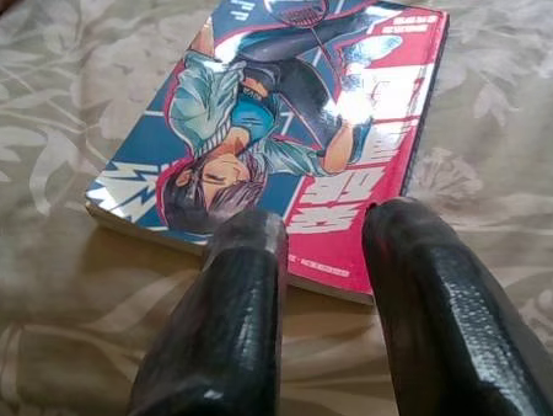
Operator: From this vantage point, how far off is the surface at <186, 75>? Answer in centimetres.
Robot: 29.7 centimetres.
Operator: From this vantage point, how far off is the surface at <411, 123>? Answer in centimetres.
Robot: 27.5 centimetres.
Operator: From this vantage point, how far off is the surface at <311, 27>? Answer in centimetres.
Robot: 32.5 centimetres.
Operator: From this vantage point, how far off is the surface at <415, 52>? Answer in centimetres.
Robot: 30.5 centimetres.
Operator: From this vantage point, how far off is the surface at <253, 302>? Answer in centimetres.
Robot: 6.6 centimetres.
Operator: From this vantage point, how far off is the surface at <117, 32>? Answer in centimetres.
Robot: 34.4 centimetres.
